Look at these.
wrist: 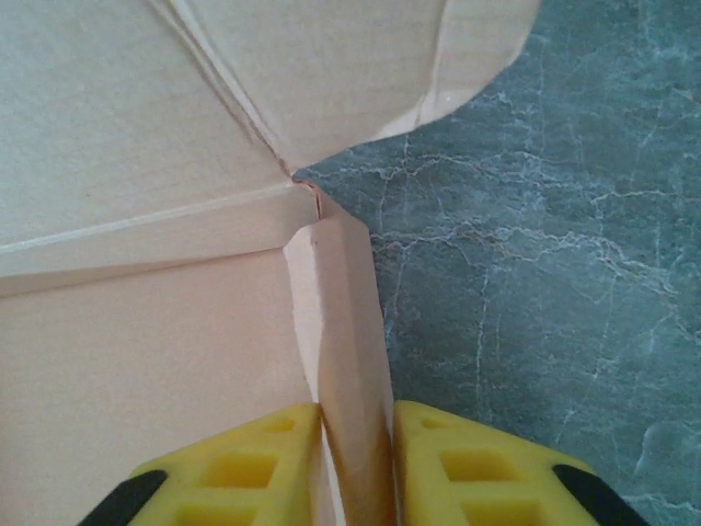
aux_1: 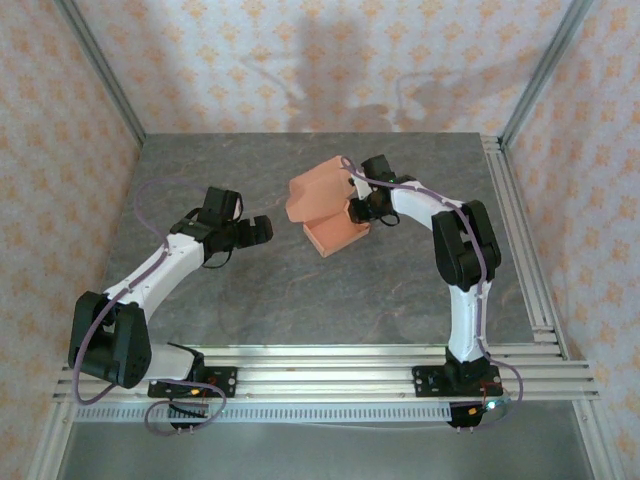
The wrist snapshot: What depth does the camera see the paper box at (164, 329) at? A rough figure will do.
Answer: 122 mm
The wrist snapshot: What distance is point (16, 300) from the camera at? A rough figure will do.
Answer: 132 mm
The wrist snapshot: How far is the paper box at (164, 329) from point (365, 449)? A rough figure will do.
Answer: 72 mm
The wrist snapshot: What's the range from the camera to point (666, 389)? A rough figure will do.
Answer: 100 mm
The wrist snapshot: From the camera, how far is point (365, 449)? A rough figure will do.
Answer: 80 mm
